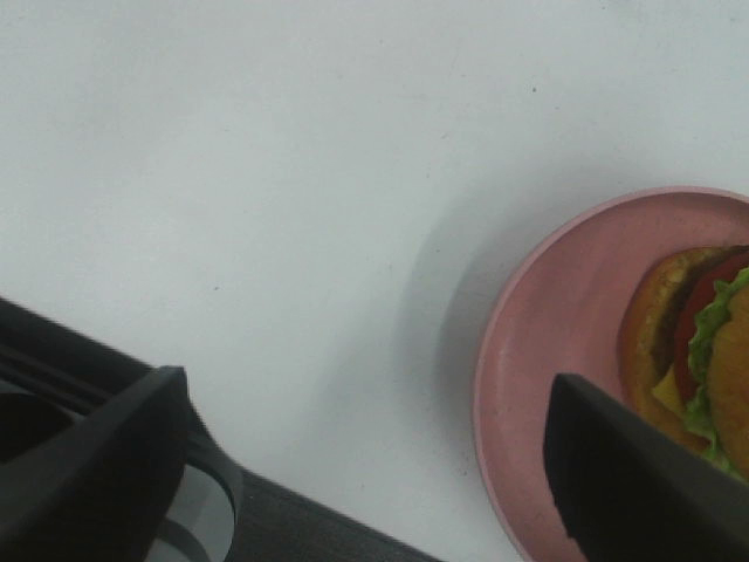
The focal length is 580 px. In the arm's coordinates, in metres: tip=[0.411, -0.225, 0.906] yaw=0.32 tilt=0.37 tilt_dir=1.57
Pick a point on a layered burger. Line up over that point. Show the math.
Layered burger: at (702, 353)
Where the gripper would land: (327, 323)
Error right in the picture ~ 0.135 m
Error up in the picture ~ -0.004 m
Picture right, in the arm's axes = (cos(yaw), sin(yaw)) = (cos(0.32), sin(0.32)) = (0.949, 0.315)
Picture up, in the arm's axes = (-sin(yaw), cos(yaw)) = (-0.315, 0.949)
Move = error right * picture right + error up * picture up = 0.135 * (0.949, 0.315) + (-0.004) * (-0.315, 0.949) = (0.129, 0.039) m
New position = tip + move = (0.411, -0.225) + (0.129, 0.039) = (0.540, -0.186) m
Length of the move = sqrt(0.129**2 + 0.039**2) = 0.135 m
Lined up before the move (within 0.02 m)? 0.135 >= 0.02, so no
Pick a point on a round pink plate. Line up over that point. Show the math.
Round pink plate: at (550, 340)
Where the gripper would land: (327, 323)
Error right in the picture ~ 0.106 m
Error up in the picture ~ -0.009 m
Picture right, in the arm's axes = (cos(yaw), sin(yaw)) = (cos(0.32), sin(0.32)) = (0.949, 0.315)
Picture up, in the arm's axes = (-sin(yaw), cos(yaw)) = (-0.315, 0.949)
Move = error right * picture right + error up * picture up = 0.106 * (0.949, 0.315) + (-0.009) * (-0.315, 0.949) = (0.103, 0.025) m
New position = tip + move = (0.411, -0.225) + (0.103, 0.025) = (0.514, -0.200) m
Length of the move = sqrt(0.103**2 + 0.025**2) = 0.106 m
Lined up before the move (within 0.02 m)? 0.106 >= 0.02, so no
